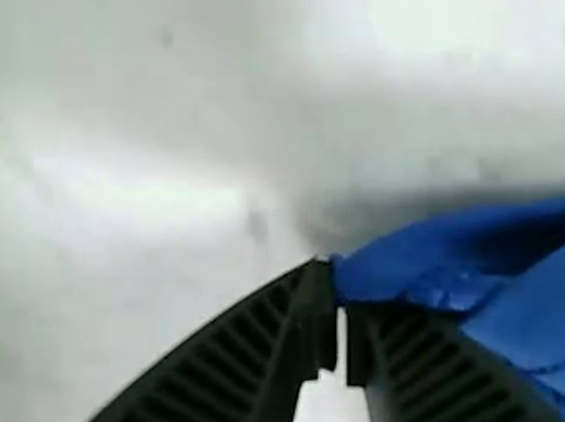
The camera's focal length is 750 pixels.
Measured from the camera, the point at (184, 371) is 10.4 cm away.
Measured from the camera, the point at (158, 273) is 15.7 cm away.
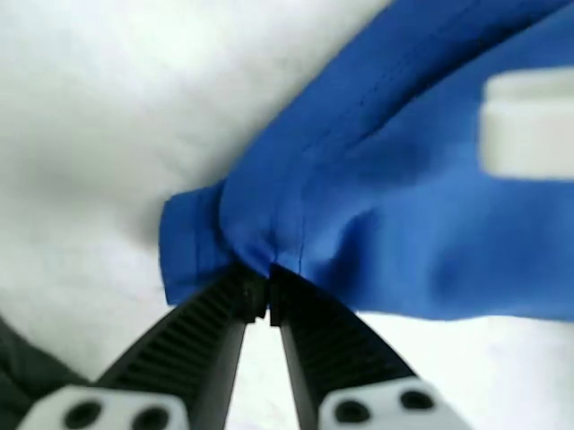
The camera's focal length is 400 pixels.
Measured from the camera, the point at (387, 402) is 7.4 cm away.
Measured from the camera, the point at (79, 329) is 17.0 cm away.
